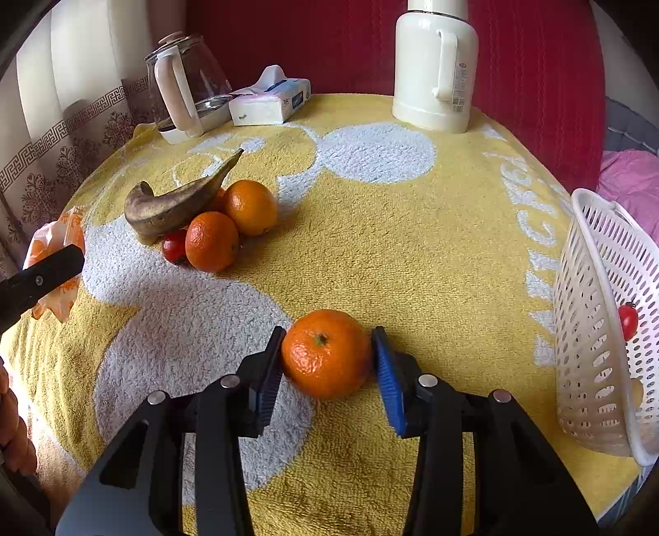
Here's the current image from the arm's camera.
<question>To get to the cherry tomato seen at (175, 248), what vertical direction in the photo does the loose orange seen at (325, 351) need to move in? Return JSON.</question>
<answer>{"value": "up"}</answer>
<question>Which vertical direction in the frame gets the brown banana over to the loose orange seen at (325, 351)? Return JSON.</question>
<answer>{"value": "down"}</answer>
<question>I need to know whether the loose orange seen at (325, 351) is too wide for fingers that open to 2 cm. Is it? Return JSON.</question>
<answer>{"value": true}</answer>
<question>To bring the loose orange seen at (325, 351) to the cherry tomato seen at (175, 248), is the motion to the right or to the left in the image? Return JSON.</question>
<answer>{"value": "left"}</answer>
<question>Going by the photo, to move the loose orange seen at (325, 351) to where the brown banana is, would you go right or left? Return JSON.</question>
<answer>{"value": "left"}</answer>
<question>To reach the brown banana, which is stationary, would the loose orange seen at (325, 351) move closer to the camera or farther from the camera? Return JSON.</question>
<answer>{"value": "farther"}</answer>
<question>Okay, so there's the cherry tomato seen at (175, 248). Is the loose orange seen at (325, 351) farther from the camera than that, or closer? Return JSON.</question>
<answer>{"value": "closer"}</answer>
